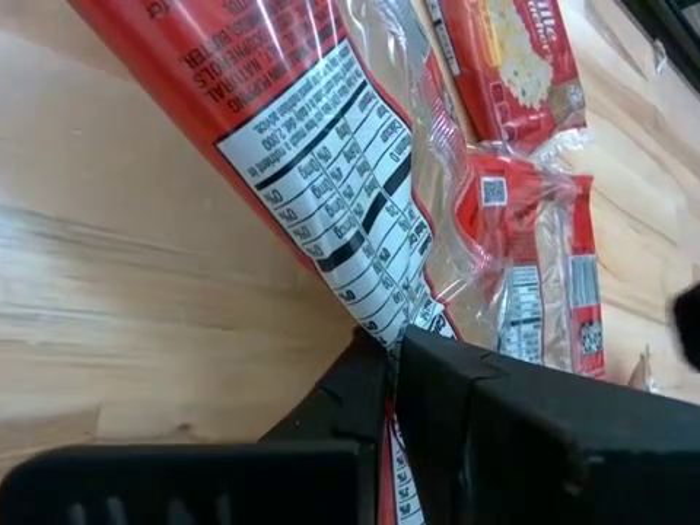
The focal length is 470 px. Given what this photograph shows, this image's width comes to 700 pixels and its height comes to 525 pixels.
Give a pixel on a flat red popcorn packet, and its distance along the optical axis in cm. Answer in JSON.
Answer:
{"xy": [308, 161], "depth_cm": 8.7}

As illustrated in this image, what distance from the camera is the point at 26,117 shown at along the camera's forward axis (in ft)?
0.389

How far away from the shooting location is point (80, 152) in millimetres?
126

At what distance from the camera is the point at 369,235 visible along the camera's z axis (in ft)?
0.320

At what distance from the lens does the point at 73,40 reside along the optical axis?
5.07 inches

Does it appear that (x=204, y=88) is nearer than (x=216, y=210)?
Yes

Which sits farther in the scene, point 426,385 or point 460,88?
point 460,88

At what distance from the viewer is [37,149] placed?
0.391 ft

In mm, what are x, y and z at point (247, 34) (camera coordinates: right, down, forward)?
(-17, -38, 79)

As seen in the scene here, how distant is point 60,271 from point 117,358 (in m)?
0.027

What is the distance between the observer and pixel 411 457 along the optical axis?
8.5 cm

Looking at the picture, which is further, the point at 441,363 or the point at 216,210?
the point at 216,210

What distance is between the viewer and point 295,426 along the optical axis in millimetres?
62

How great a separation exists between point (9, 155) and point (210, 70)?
7.3cm

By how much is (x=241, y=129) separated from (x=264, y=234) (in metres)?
0.086

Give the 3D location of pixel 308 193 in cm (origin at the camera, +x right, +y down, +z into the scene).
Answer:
(-0.8, -1.3, 8.7)

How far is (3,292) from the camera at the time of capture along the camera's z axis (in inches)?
4.35

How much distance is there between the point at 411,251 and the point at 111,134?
3.59 inches
